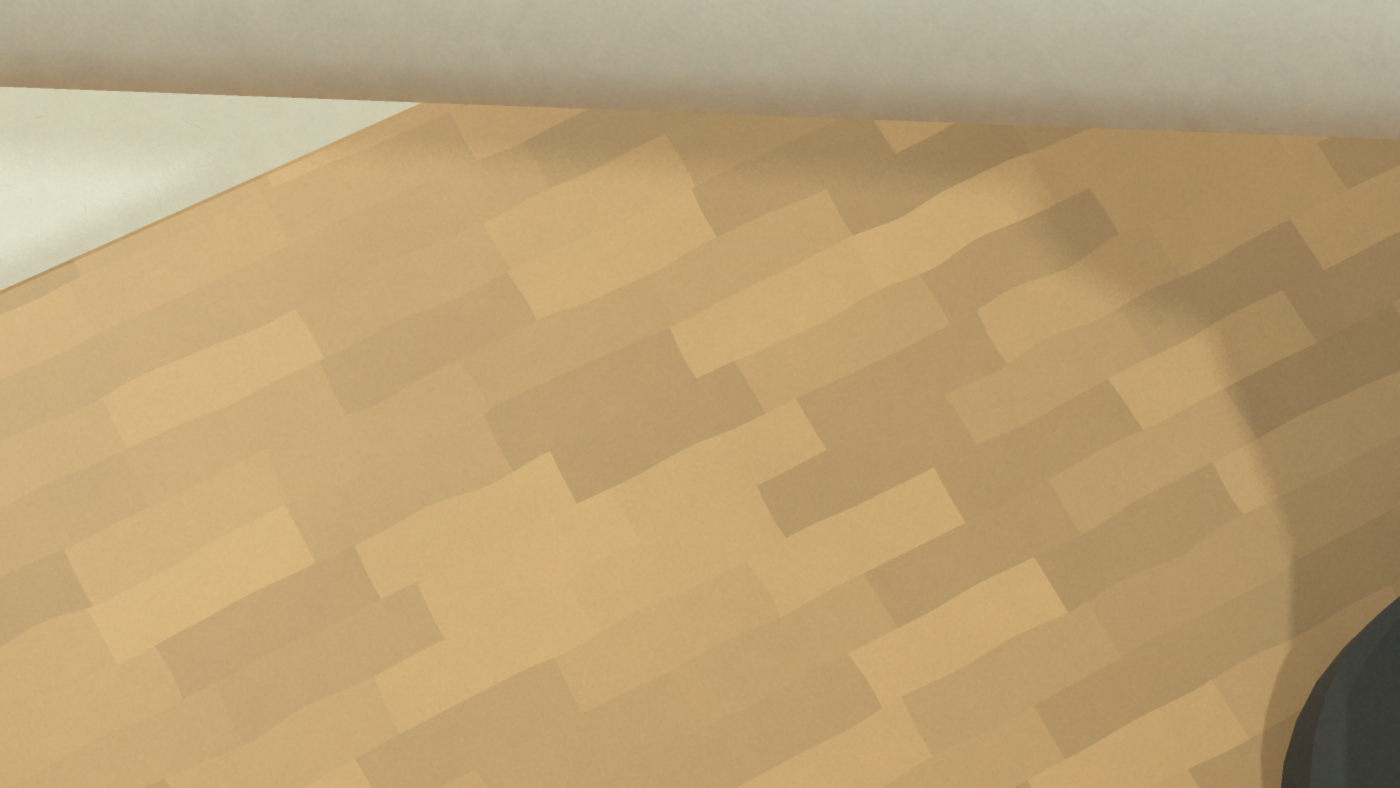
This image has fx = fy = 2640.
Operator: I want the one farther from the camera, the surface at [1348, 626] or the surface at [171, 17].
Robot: The surface at [1348, 626]
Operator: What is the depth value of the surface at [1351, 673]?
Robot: 61 centimeters
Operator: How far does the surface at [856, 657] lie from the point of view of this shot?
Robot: 64 centimeters
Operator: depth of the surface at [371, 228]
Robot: 67 centimeters
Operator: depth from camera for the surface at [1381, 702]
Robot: 61 centimeters
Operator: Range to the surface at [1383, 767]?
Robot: 60 centimeters
